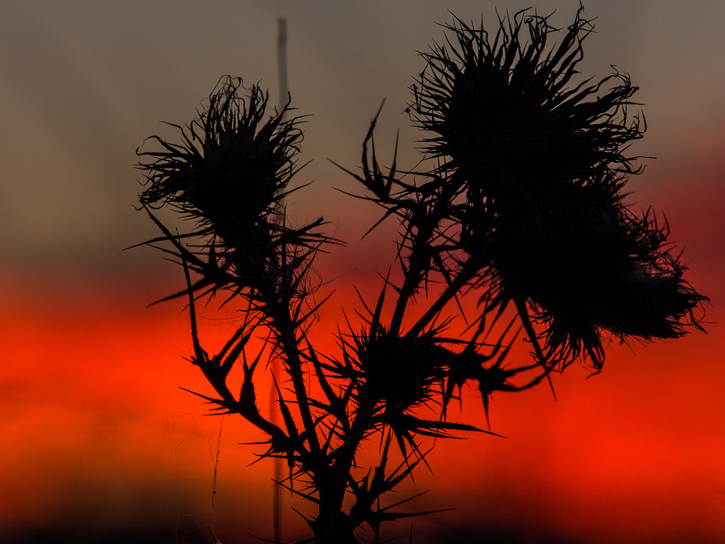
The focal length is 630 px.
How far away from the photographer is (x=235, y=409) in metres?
4.75

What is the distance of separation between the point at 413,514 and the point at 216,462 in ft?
5.60

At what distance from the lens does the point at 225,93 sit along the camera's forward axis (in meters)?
5.51

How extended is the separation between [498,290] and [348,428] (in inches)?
67.5

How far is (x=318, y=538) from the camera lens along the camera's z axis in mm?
4797

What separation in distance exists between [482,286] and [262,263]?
72.8 inches

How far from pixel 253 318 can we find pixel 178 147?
62.0 inches

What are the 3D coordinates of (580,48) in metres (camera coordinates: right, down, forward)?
(1.85, -1.89, 5.42)

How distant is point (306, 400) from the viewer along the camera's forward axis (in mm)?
5165

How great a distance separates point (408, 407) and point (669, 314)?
2591 millimetres

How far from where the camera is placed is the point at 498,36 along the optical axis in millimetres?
5416

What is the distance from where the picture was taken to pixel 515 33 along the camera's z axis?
5.41 metres

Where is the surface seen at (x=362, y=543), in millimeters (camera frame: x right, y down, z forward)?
(1, 2124, 4859)

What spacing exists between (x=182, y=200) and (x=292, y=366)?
167 cm

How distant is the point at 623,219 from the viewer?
582 centimetres

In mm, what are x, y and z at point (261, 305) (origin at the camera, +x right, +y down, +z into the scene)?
(-830, 279, 5183)

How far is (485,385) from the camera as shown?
5.27 metres

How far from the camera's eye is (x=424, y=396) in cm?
492
